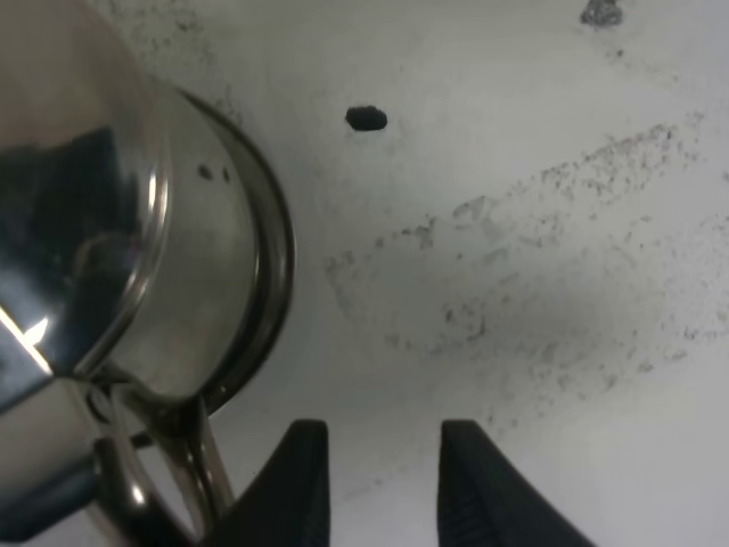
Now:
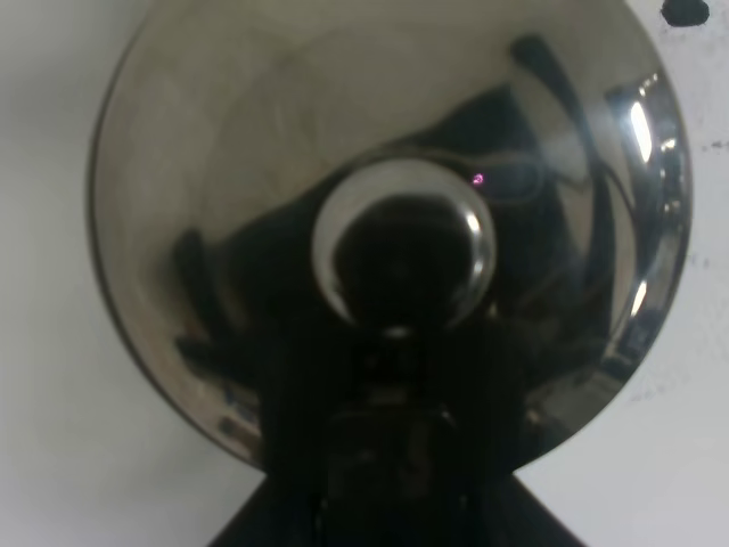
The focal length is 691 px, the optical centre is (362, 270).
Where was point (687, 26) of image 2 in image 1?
[369, 131]
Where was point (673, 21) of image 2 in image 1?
[357, 127]
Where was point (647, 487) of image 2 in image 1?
out of view
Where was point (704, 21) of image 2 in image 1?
[383, 127]
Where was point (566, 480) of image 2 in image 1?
out of view
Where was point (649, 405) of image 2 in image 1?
[368, 502]
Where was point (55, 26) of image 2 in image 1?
out of view
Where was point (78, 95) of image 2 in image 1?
out of view
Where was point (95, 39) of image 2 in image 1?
out of view
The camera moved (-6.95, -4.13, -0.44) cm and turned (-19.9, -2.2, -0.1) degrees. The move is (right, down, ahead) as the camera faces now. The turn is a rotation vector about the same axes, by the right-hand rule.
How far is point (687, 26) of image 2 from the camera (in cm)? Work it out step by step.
Match in image 1: (369, 131)
Lens distortion: small
With the camera's turn undone = (369, 131) rotated by (19.9, 2.2, 0.1) degrees = (399, -150)
Shift in x = 399 - 687 = -288 px
Pixels from centre = 399 - 362 = 37 px
Depth = (focal length * move right - pixels from centre * move ahead) / shift = (691 * (-6.95) - 37 * (-0.44)) / (-288) = (-4802.45 - (-16.28)) / (-288) = -4786.17 / (-288) = 16.6 cm
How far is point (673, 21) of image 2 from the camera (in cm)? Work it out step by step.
Match in image 1: (357, 127)
Lens distortion: small
With the camera's turn undone = (357, 127) rotated by (19.9, 2.2, 0.1) degrees = (386, -155)
Shift in x = 386 - 673 = -287 px
Pixels from centre = 386 - 362 = 24 px
Depth = (focal length * move right - pixels from centre * move ahead) / shift = (691 * (-6.95) - 24 * (-0.44)) / (-287) = (-4802.45 - (-10.56)) / (-287) = -4791.89 / (-287) = 16.7 cm
